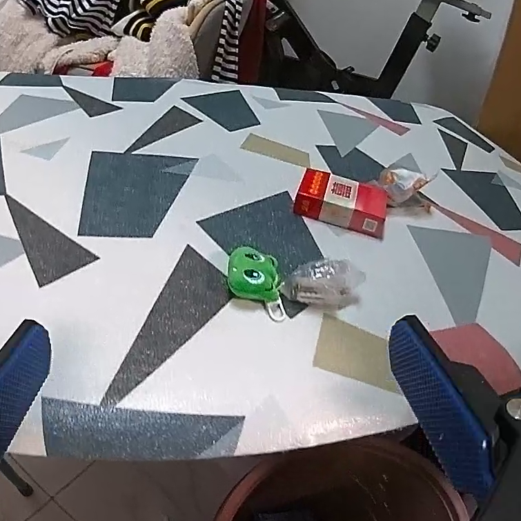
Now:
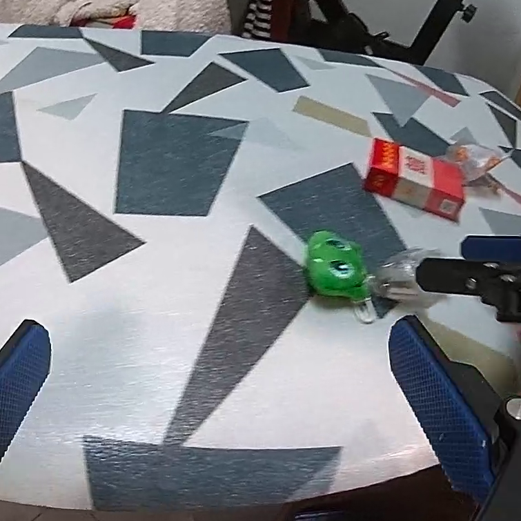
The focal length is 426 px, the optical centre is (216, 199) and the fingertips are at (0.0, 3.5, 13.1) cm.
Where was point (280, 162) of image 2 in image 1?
[222, 192]
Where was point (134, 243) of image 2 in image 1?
[91, 258]
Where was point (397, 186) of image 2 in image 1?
[321, 209]
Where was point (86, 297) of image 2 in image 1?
[50, 299]
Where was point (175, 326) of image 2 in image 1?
[117, 321]
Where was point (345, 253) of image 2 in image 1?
[259, 263]
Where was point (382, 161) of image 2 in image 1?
[309, 188]
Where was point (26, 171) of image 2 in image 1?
[9, 202]
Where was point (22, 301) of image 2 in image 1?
[2, 302]
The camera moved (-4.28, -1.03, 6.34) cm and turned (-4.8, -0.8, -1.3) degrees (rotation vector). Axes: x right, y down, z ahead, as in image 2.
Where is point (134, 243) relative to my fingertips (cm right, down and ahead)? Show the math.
In image 1: (91, 258)
Lens distortion: too large to triangulate
Depth by eye: about 26.1 cm
Right of the camera = (x - centre x) * depth / focal length = (134 - 216) * 26.1 / 426 = -5.0 cm
Down from the camera = (y - centre y) * depth / focal length = (243 - 199) * 26.1 / 426 = 2.7 cm
Offset = (right, down, depth) - fingertips = (-5.0, 2.7, 26.1) - (0.0, 3.5, 13.1) = (-5.0, -0.8, 13.0) cm
Between the fingers? no
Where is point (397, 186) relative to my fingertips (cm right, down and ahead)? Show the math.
In image 1: (321, 209)
Lens distortion: too large to triangulate
Depth by eye: about 32.6 cm
Right of the camera: about 14.8 cm
Down from the camera: about -1.0 cm
Offset = (right, down, depth) - fingertips = (14.8, -1.0, 32.6) - (0.0, 3.5, 13.1) = (14.8, -4.5, 19.5) cm
Between the fingers? no
